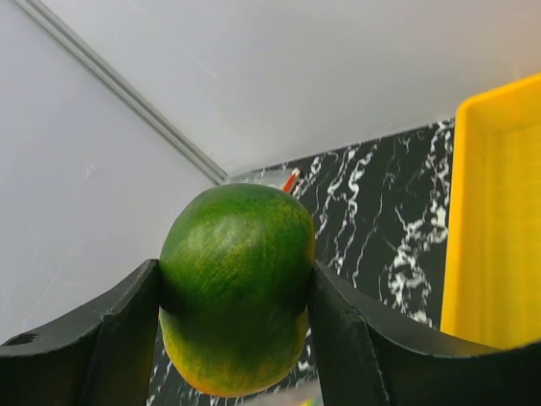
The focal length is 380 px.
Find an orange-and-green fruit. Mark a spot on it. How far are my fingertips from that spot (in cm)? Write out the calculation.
Where the fingertips would meet: pixel (233, 270), depth ≈ 14.9 cm
Orange-and-green fruit: pixel (237, 253), depth ≈ 11.9 cm
Ahead = object depth − fingertip depth = 11.9 − 14.9 = -3.0 cm
Right of the fingertips ≈ 0.2 cm
Down from the fingertips ≈ -0.9 cm
Distance = √(ahead² + right² + down²) = √((-3.0)² + 0.2² + (-0.9)²) = 3.1 cm
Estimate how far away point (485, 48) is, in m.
0.452
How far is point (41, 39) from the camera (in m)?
0.713
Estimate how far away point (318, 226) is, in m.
0.609
